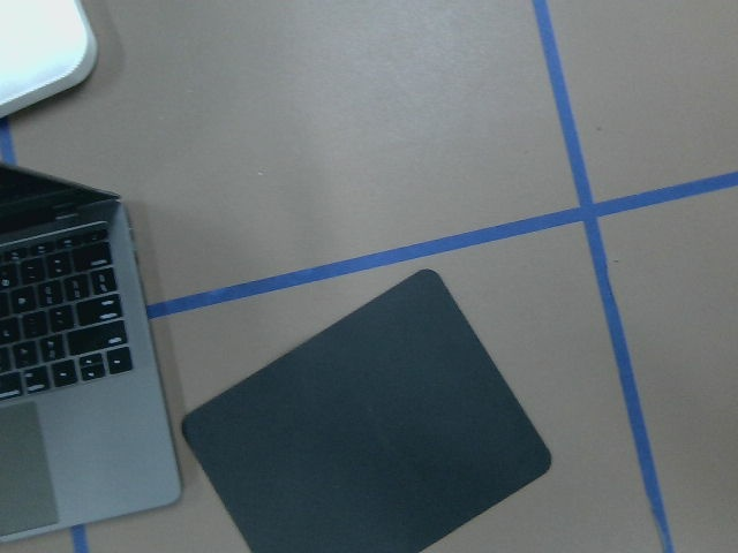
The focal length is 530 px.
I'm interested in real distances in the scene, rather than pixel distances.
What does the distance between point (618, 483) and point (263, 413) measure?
0.25 meters

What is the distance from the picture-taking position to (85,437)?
0.36 meters

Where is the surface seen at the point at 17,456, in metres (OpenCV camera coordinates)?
(-0.239, 0.124, 0.361)

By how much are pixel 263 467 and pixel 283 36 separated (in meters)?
0.30

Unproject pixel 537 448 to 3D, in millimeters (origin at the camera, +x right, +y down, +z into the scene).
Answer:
(115, 119, 364)

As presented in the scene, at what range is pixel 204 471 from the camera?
0.37m

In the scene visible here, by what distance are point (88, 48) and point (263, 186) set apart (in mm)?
157

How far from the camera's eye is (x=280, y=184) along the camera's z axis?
1.234ft

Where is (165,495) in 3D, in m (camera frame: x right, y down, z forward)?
(-0.138, 0.150, 0.359)

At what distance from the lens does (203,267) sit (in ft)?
1.23

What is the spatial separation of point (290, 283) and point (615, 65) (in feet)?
0.91

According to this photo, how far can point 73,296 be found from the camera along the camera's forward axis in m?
0.36

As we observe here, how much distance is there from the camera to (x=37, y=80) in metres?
0.37

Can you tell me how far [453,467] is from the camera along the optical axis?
0.36 metres

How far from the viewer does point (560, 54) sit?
37.8 centimetres

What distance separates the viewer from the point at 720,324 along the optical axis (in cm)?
36.6

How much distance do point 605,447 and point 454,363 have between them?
4.63 inches

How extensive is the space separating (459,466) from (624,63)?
1.004ft
